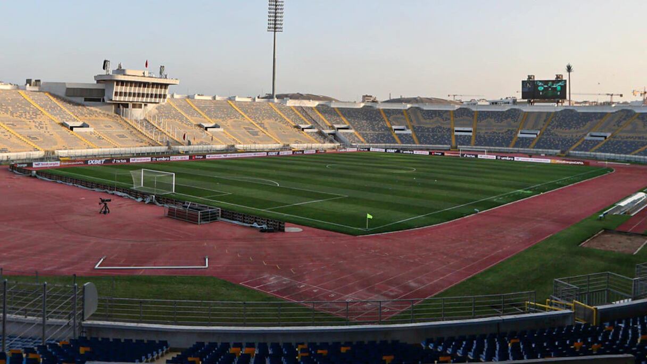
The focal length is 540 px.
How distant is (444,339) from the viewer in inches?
616

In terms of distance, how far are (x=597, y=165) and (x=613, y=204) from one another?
37096 mm

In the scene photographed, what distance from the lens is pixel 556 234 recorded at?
107 ft

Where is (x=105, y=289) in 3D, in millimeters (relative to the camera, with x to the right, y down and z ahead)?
(-8616, 4261, 21234)

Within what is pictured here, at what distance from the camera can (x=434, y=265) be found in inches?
1022

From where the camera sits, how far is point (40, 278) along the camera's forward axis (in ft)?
73.7

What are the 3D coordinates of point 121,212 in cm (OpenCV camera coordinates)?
(-1409, 213, 3738)

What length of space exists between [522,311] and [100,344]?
44.8ft

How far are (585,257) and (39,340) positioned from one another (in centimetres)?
2466

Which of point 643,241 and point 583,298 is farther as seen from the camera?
point 643,241

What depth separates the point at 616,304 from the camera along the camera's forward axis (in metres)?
17.8

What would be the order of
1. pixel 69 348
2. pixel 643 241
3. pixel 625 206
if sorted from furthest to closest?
1. pixel 625 206
2. pixel 643 241
3. pixel 69 348

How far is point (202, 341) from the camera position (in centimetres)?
1552

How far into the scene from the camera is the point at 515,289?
890 inches

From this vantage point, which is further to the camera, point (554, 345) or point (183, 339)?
point (183, 339)

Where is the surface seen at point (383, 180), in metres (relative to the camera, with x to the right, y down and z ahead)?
(6.28, -0.20, 56.38)

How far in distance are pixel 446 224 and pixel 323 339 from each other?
2105 centimetres

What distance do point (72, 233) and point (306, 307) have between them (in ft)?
57.2

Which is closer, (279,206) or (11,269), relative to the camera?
(11,269)

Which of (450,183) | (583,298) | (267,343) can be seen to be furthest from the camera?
(450,183)

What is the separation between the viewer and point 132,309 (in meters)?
19.1

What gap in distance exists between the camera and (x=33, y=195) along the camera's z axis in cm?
4344

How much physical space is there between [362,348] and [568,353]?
4.71m
